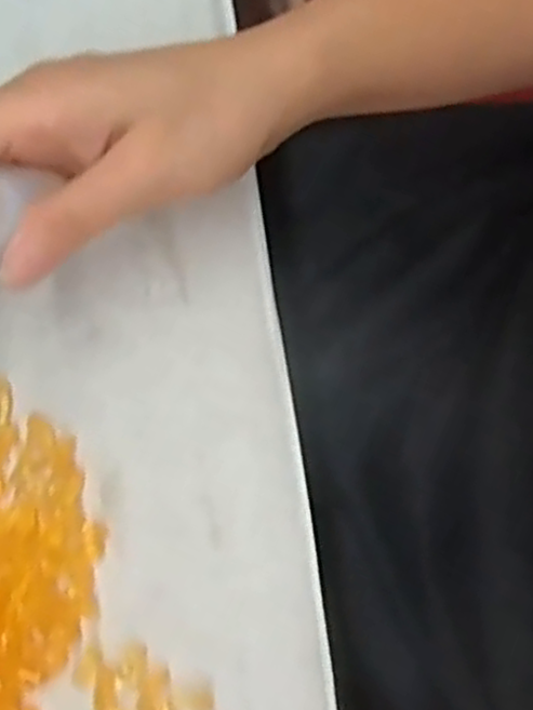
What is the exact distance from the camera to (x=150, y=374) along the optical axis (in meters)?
0.283

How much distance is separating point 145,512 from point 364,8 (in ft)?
0.603

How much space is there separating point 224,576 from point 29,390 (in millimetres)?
91

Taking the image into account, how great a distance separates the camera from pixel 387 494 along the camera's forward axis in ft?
1.188

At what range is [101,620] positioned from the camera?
0.279 meters

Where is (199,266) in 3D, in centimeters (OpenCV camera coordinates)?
(-2.4, -3.2, 28.2)

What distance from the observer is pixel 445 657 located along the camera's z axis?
1.131 ft

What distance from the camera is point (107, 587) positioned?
11.01 inches

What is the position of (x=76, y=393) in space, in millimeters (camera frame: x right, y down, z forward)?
(-65, 12, 283)

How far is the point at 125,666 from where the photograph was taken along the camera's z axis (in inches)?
10.96

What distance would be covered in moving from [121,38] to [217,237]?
87mm

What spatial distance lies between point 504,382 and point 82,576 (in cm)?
16.5

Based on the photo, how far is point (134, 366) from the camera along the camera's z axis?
28.3cm

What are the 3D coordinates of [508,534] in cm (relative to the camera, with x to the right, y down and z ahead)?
(9.4, 6.7, 31.6)

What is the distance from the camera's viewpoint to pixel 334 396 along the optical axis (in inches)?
14.82

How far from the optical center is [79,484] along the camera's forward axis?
0.926ft

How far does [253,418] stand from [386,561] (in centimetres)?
11.8
